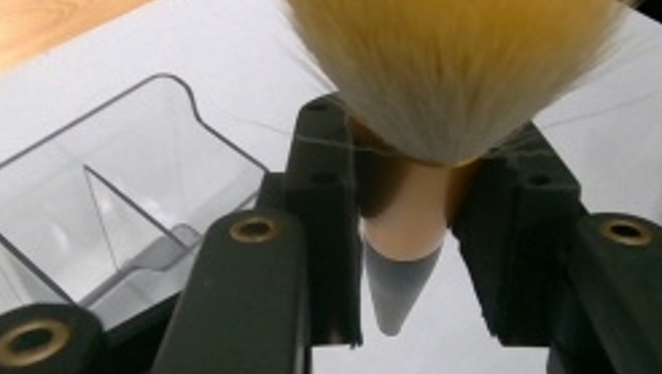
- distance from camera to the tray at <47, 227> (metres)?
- 0.228 m
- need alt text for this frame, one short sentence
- A black robot gripper holds a fluffy brush above a white surface beside a clear plastic container.
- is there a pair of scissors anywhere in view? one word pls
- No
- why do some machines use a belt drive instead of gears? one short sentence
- Belts run quieter, need no lubrication and can absorb shock loads.
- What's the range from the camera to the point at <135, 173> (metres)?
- 0.252 m
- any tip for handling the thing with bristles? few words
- Grip the handle, don't crush the bristles.
